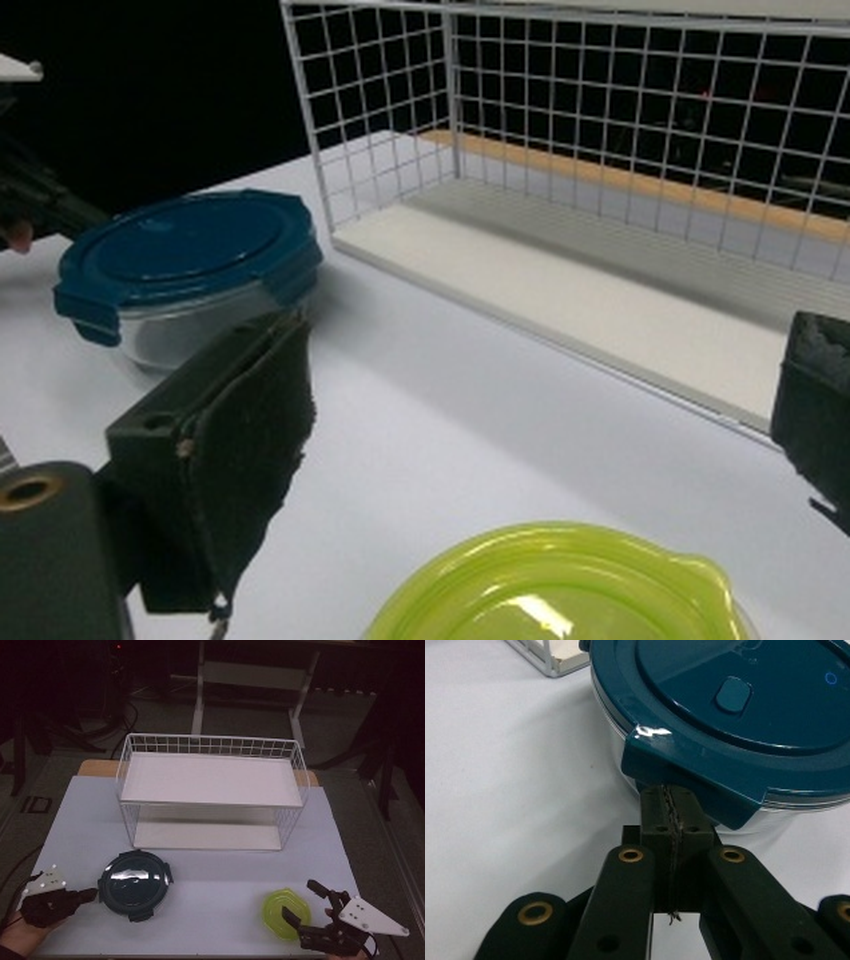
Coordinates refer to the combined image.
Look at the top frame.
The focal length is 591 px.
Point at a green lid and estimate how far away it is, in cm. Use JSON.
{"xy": [561, 586], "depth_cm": 17.0}
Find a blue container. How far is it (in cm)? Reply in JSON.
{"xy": [188, 256], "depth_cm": 34.7}
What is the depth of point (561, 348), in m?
0.362
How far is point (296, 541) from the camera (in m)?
0.258
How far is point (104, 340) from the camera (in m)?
0.327
